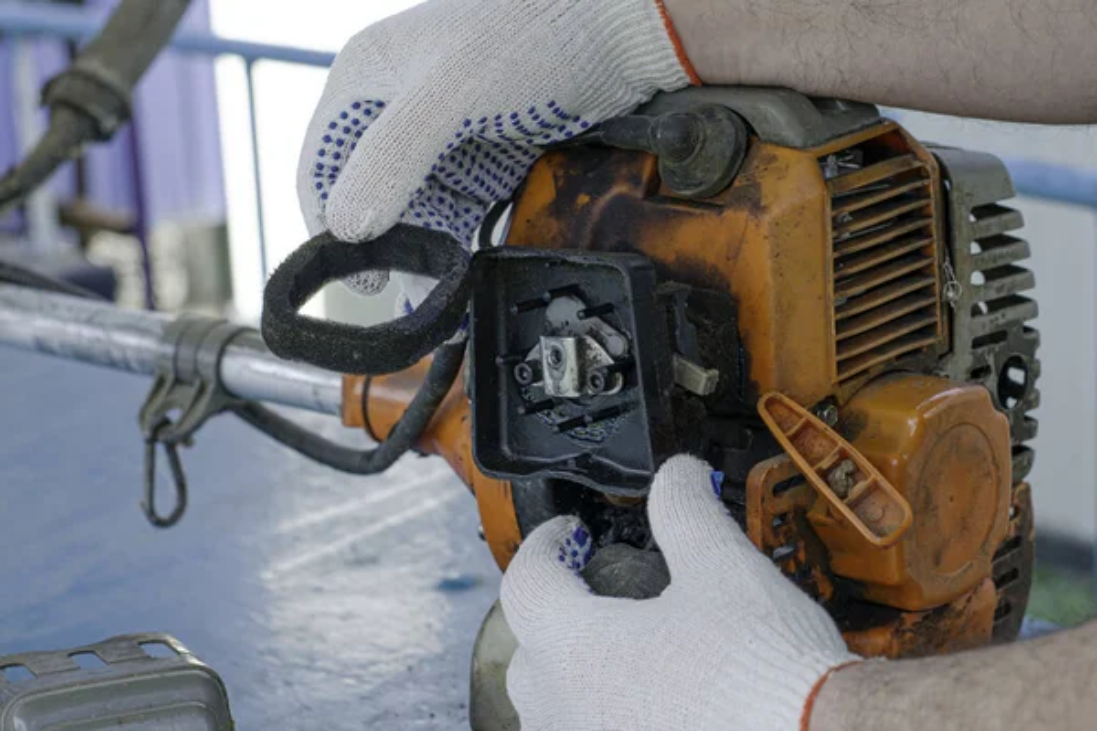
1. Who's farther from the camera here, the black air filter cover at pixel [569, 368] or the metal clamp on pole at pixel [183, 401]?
the metal clamp on pole
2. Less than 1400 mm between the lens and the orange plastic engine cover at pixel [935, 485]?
yes
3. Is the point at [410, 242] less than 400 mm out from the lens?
no
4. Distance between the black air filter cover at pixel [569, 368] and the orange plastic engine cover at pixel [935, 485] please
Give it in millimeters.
155 mm
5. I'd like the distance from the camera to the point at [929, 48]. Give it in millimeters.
851 mm
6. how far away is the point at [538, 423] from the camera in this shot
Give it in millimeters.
869 mm
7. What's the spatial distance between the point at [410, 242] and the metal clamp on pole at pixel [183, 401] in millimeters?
327 mm
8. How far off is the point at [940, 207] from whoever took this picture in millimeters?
901 mm
